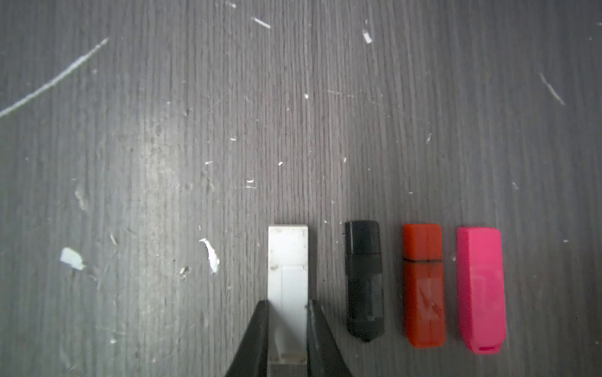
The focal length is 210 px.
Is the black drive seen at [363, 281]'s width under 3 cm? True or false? True.
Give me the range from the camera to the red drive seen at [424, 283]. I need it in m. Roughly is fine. 0.10 m.
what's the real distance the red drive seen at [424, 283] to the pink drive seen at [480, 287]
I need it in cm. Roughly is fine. 3 cm.
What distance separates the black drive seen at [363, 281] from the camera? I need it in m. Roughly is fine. 0.10 m.
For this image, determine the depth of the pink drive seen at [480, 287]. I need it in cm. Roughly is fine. 10 cm.
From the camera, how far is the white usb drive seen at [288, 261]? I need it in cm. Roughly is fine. 9 cm.
